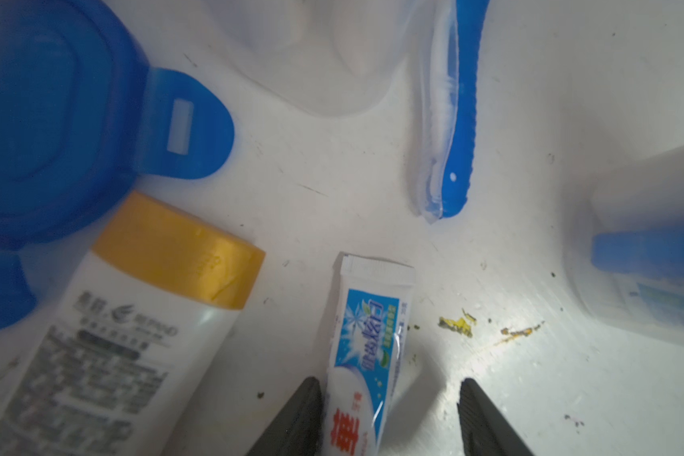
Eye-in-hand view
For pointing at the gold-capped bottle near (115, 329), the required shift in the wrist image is up.
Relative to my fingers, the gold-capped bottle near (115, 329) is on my left.
